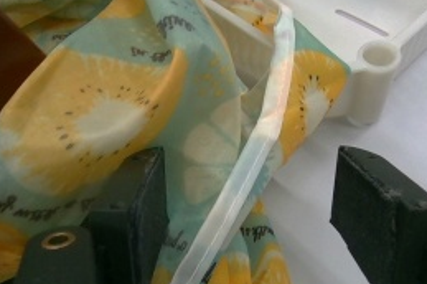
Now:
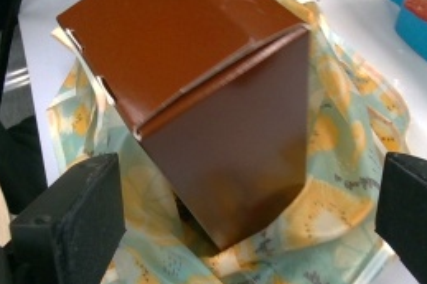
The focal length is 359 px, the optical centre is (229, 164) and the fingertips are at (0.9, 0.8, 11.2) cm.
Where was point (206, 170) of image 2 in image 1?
out of view
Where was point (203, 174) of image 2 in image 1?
out of view
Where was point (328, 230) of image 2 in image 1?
[110, 125]
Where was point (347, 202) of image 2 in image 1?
[152, 77]
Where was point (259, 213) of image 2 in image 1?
out of view
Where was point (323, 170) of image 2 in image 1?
[103, 43]
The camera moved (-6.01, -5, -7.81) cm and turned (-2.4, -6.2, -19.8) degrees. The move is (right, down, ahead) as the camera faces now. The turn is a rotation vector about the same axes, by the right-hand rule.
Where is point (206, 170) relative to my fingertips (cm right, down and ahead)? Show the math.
Same point in image 1: out of view, so can't triangulate
Depth by eye: about 12.0 cm
Right of the camera = (x - centre x) * depth / focal length = (206 - 229) * 12.0 / 359 = -0.8 cm
Down from the camera = (y - centre y) * depth / focal length = (170 - 164) * 12.0 / 359 = 0.2 cm
From the fingertips = (right, down, depth) - fingertips = (-0.8, 0.2, 12.0) - (0.9, 0.8, 11.2) = (-1.7, -0.6, 0.8) cm
Between the fingers? maybe
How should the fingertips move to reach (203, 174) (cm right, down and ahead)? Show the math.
Same point in image 1: out of view, so can't triangulate
Depth by eye: about 12.0 cm
Right of the camera = (x - centre x) * depth / focal length = (203 - 229) * 12.0 / 359 = -0.9 cm
Down from the camera = (y - centre y) * depth / focal length = (174 - 164) * 12.0 / 359 = 0.3 cm
From the fingertips = (right, down, depth) - fingertips = (-0.9, 0.3, 12.0) - (0.9, 0.8, 11.2) = (-1.8, -0.5, 0.8) cm
Between the fingers? maybe
